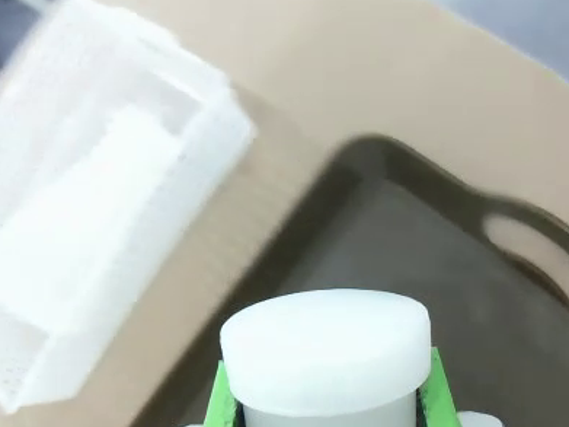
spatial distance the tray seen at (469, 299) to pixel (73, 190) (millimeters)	278
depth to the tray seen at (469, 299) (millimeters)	300
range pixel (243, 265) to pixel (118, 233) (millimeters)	90
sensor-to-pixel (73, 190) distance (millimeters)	360
